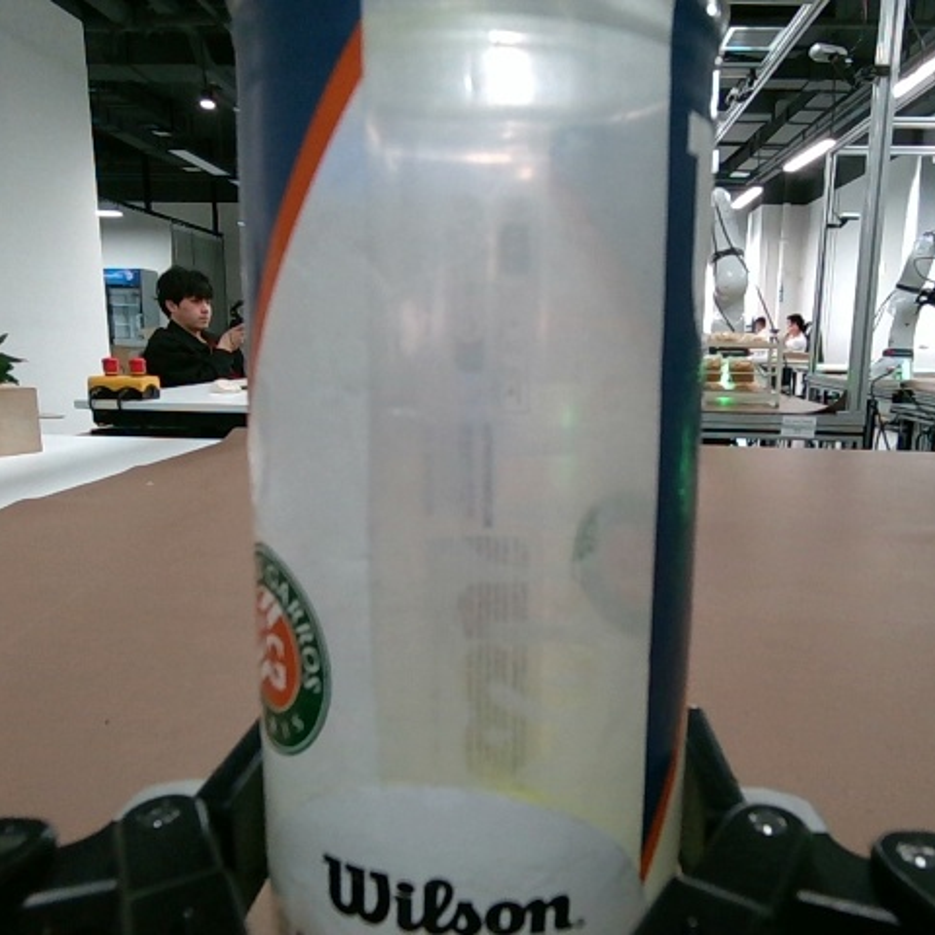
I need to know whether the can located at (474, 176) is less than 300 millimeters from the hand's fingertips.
yes
